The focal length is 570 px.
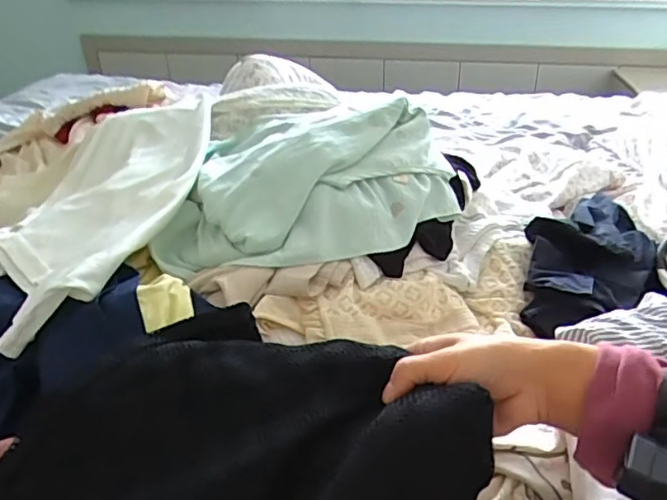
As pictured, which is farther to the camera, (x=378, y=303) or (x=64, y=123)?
(x=64, y=123)

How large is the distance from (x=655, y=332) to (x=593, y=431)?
0.763 feet

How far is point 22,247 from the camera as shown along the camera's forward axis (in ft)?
2.000

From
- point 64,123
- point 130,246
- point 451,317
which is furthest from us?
point 64,123

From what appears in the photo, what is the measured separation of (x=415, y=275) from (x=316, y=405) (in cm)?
27.6

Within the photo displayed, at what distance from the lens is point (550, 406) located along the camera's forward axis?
35.4 centimetres

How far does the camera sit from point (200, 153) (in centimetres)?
71.8

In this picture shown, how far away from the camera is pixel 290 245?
570 mm

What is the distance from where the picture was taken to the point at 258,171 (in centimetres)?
62.8

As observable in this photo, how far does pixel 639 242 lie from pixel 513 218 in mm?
173

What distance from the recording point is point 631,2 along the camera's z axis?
7.293 feet

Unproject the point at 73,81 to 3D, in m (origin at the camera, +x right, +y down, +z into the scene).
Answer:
(-0.825, -0.537, 1.876)

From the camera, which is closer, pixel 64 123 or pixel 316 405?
pixel 316 405

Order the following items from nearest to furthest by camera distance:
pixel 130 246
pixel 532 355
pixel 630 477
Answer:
pixel 630 477 → pixel 532 355 → pixel 130 246

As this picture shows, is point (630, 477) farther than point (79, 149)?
No

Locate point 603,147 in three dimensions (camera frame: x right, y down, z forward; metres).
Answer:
(0.661, -0.252, 1.371)

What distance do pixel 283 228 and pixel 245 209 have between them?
0.166 feet

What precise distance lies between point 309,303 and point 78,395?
210mm

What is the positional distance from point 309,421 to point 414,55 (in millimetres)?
2093

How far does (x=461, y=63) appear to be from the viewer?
2388mm

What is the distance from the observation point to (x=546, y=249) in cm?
69.9

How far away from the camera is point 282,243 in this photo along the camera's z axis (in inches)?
22.85

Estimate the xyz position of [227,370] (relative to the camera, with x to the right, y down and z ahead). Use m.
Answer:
(-0.075, 0.086, 0.416)
